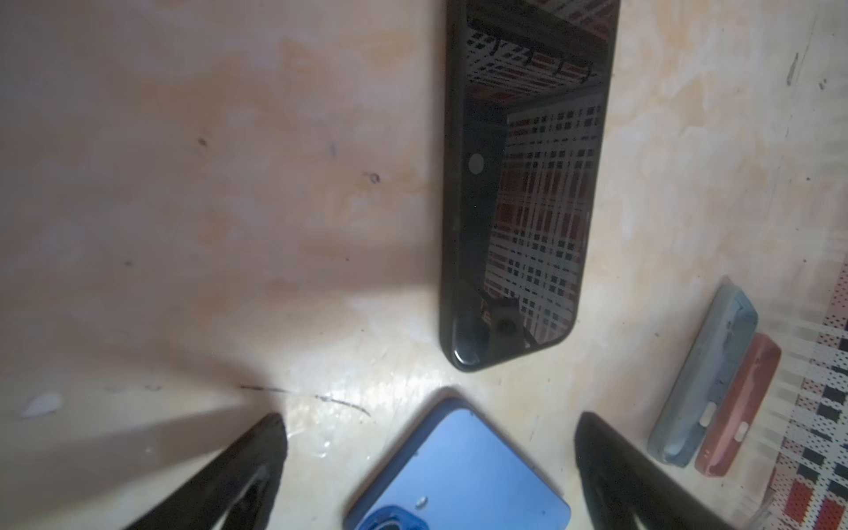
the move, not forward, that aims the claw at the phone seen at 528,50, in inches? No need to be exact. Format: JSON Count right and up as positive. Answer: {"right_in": 1, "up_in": 4}
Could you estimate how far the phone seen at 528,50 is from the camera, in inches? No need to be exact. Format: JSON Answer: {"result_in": 4}
